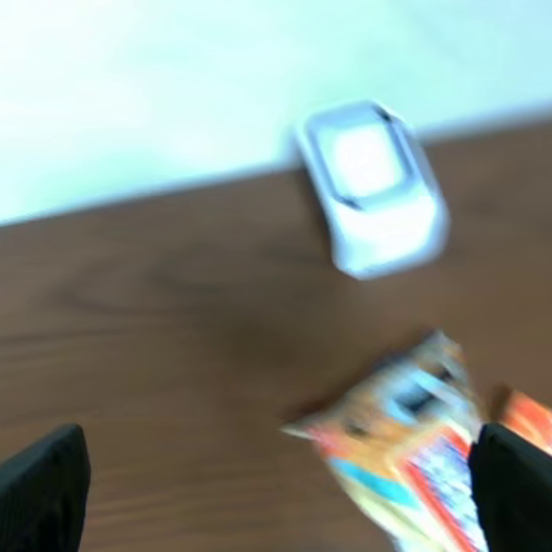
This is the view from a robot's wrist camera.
Suppose someone pokes the bag at (410, 462) so it slides left in the picture; does it go toward the centre or away from the centre of the frame?
Options: away from the centre | toward the centre
-> toward the centre
Would the bag at (410, 462) mostly fit inside a crop of the image's right half?
Options: no | yes
-> yes
